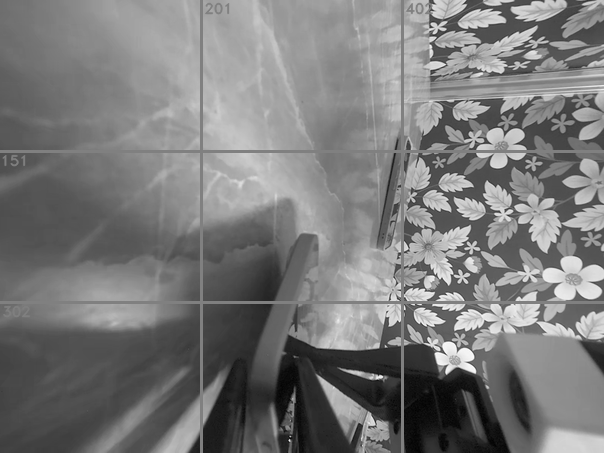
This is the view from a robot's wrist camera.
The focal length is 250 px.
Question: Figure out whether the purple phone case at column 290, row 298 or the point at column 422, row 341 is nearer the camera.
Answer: The purple phone case at column 290, row 298.

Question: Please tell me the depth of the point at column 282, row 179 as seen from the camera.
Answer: About 4.3 inches.

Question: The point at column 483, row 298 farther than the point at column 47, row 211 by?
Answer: About 24.6 inches.

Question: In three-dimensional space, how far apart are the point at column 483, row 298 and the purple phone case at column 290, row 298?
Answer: About 29.1 inches.

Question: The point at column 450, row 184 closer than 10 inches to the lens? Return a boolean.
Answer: False

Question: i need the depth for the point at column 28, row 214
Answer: About 1.5 inches.

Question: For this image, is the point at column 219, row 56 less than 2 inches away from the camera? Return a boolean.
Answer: False

